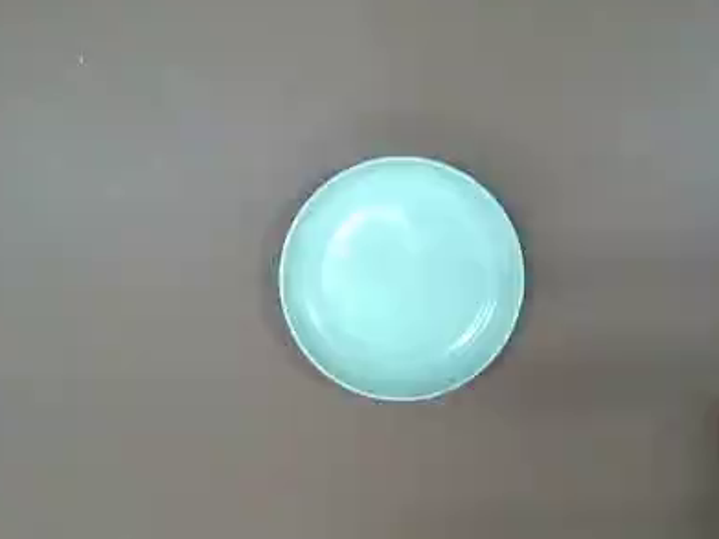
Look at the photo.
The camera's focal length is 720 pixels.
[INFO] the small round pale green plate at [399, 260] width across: 20 cm
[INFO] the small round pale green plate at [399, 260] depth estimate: 59 cm
